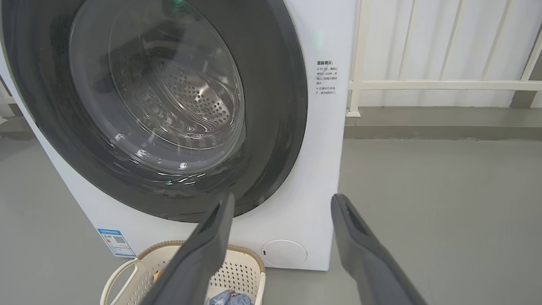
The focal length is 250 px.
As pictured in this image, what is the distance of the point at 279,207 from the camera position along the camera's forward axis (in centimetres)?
48.3

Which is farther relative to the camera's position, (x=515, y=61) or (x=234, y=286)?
(x=515, y=61)

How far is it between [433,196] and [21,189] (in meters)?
1.534

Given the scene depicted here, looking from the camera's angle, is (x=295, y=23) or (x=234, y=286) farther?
(x=234, y=286)

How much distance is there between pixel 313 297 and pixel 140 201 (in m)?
0.418

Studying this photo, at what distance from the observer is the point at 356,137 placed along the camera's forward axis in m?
1.153

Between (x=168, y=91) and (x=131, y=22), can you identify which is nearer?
(x=131, y=22)

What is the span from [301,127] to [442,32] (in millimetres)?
1057

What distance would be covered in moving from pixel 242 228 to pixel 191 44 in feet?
1.186

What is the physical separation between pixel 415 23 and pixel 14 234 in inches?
65.49

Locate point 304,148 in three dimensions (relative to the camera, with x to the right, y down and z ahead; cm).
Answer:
(5.7, -0.7, 41.3)

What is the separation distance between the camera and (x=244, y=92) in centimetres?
35.6

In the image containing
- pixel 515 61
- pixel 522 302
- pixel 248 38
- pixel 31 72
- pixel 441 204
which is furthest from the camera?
pixel 515 61

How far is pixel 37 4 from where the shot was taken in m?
0.322

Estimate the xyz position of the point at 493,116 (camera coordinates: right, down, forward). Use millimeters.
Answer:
(1050, -172, 1115)

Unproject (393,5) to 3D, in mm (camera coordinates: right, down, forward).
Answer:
(508, -608, 1007)

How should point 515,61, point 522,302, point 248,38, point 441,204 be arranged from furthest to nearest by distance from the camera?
point 515,61
point 441,204
point 522,302
point 248,38

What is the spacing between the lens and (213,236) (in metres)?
0.084

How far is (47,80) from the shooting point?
384mm

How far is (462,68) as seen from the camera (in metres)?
1.079

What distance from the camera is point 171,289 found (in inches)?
2.58

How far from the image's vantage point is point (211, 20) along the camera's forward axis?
0.314m

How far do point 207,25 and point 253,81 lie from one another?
0.100 m
